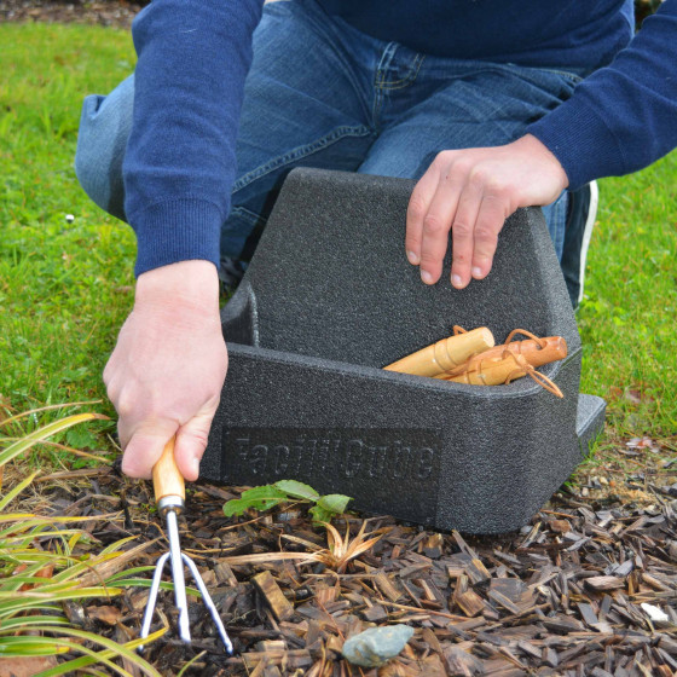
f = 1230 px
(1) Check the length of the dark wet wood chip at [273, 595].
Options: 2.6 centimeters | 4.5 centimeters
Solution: 4.5 centimeters
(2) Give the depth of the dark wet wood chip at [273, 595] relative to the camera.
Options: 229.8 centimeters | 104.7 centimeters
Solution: 104.7 centimeters
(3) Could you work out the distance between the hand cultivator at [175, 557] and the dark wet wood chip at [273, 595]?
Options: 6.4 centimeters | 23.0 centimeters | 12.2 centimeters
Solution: 12.2 centimeters
